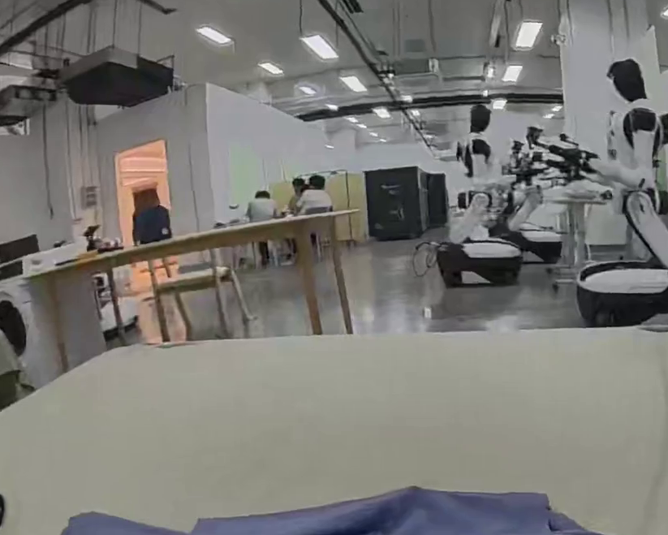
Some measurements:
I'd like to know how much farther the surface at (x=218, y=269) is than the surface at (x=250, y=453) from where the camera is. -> 102.6 inches.
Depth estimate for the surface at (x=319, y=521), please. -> 15.1 inches.
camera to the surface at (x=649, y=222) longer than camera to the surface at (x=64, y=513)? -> Yes.
